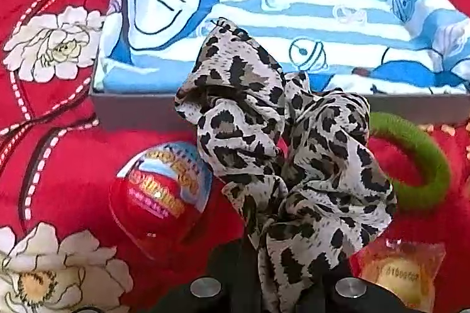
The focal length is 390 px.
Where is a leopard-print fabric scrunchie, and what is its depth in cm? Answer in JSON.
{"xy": [289, 145], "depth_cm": 10.8}
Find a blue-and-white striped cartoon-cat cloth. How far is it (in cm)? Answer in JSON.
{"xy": [289, 0], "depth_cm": 38.5}
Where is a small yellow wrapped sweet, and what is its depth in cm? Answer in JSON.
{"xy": [399, 277], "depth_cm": 18.6}
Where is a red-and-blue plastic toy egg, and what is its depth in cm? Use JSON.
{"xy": [160, 198], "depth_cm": 19.8}
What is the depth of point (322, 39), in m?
0.346
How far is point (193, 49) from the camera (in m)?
0.311
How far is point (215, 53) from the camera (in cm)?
11.6
